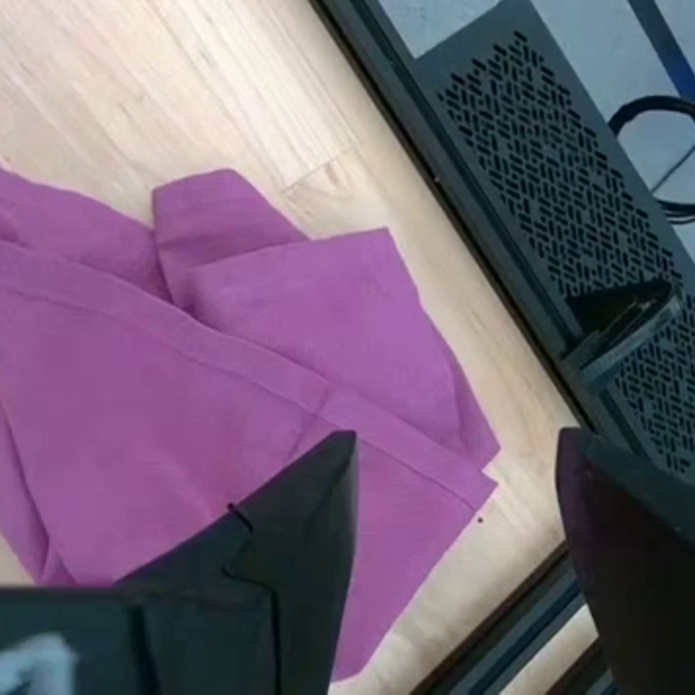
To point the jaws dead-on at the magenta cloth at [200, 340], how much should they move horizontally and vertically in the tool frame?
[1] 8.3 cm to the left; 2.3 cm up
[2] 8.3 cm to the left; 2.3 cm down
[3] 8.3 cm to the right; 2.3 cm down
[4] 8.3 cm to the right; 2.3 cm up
[2]
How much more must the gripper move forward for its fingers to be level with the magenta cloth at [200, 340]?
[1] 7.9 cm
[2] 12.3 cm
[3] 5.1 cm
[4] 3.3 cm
[2]
